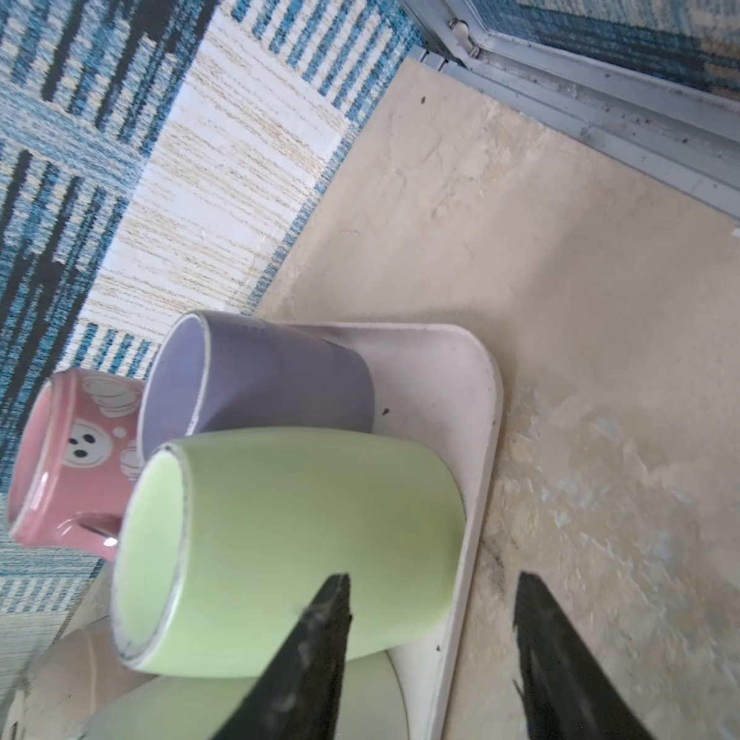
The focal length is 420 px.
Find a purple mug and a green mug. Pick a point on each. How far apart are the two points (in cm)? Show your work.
Purple mug: pixel (240, 371), depth ≈ 17.6 cm
Green mug: pixel (277, 507), depth ≈ 12.2 cm
Difference across the image ≈ 5.1 cm
Depth difference = 17.6 − 12.2 = 5.4 cm
Total distance = √(difference across the image² + depth difference²) = √(5.1² + 5.4²) = 7.4 cm
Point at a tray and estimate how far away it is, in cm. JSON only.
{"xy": [433, 368], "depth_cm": 21.1}
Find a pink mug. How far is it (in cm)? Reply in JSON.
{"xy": [76, 471], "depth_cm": 19.4}
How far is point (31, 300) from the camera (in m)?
0.328
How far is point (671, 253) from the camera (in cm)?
14.9
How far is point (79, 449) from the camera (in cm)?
19.5
